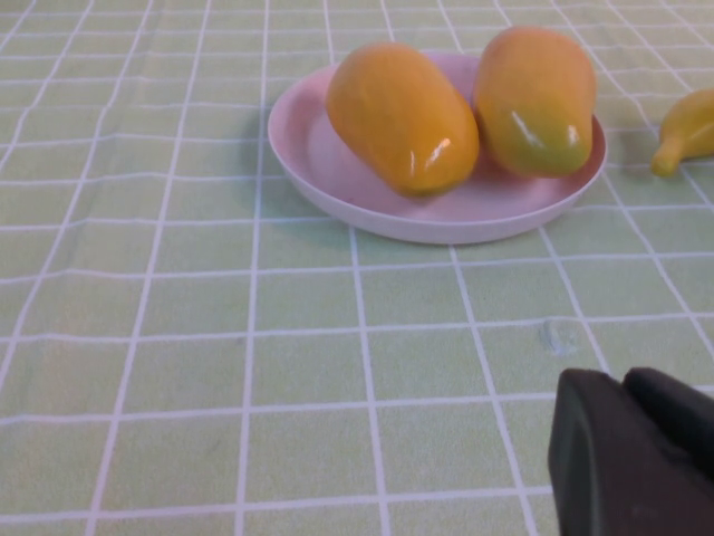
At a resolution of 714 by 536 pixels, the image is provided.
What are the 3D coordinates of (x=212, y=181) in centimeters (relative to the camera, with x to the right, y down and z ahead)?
(-7.8, -5.3, 37.3)

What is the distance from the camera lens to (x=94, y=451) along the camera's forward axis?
24.4 cm

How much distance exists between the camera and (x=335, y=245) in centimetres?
33.3

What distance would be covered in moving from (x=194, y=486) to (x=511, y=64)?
0.842 feet

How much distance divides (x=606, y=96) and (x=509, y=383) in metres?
0.268

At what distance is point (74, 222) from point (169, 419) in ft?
0.461

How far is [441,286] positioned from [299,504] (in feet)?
0.407

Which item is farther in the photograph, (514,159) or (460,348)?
(514,159)

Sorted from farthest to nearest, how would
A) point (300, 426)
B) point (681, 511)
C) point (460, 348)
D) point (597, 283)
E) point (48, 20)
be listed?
point (48, 20) > point (597, 283) > point (460, 348) > point (300, 426) > point (681, 511)

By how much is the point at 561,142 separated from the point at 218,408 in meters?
0.203

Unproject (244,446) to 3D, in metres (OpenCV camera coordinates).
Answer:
(-0.039, 0.062, 0.246)

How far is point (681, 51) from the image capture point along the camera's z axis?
509 millimetres

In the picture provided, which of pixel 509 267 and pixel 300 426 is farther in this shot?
pixel 509 267

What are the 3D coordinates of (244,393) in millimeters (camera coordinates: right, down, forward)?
(-42, 46, 264)

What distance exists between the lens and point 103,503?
23.0cm

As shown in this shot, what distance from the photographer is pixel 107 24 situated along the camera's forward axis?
0.536 metres

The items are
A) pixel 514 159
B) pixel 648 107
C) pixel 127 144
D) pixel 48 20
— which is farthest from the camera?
pixel 48 20

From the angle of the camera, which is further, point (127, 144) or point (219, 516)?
point (127, 144)

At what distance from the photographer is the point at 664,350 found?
283 mm

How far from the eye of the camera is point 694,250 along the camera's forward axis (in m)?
0.331

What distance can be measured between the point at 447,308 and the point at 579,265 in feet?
0.237

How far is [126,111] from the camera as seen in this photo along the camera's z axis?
431 mm

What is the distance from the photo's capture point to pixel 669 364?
0.277m
